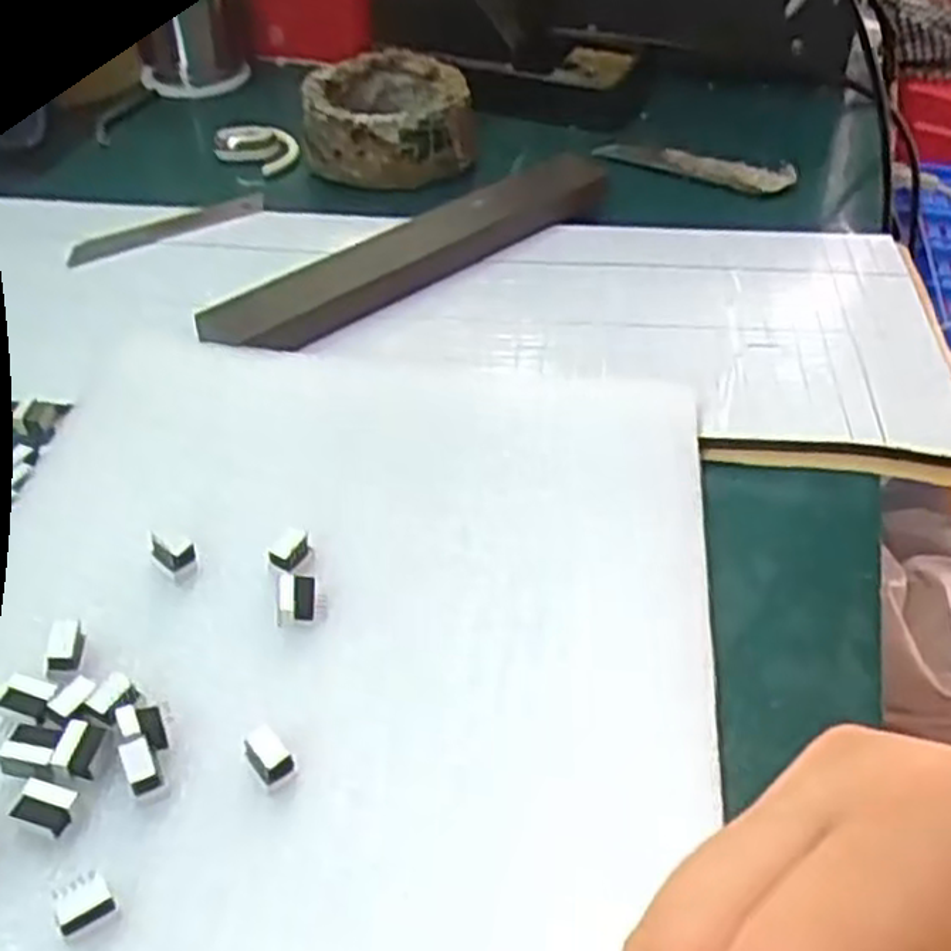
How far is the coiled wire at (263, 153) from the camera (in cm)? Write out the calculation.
Opposite edges: (216, 132), (297, 162)
Actual size ~ 4.5 cm
Size in pixels = sqrt((297 - 216)**2 + (162 - 132)**2) = 86 px
Focal length ~ 1020 px
Distance = focal length * actual size / size in pixels = 1020 * 4.5 / 86 = 53.4 cm
